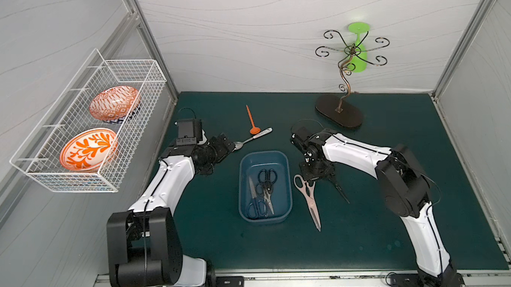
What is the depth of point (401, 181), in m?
0.56
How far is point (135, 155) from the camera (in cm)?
66.7
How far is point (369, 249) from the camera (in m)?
0.82
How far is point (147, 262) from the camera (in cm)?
43.5
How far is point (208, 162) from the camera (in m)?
0.76
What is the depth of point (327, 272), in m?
0.79
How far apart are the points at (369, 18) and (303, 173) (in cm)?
60.2
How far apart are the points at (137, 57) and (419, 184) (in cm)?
97.9
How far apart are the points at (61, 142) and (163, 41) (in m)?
0.56
